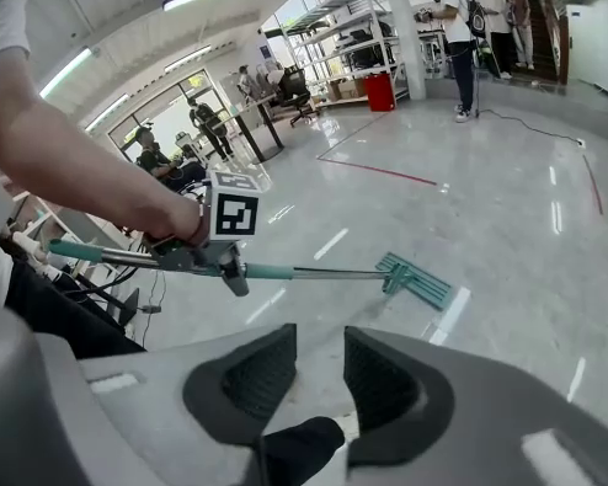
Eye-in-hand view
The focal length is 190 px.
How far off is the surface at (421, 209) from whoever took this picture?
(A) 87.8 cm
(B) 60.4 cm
A
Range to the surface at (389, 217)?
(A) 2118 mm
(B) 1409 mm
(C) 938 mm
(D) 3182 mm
C
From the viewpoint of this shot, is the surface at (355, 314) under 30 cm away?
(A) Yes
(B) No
B
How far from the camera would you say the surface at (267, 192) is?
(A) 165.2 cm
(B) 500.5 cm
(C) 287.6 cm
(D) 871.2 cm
A
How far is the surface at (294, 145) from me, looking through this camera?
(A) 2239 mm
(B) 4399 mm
A
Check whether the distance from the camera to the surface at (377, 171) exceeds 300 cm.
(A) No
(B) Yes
A
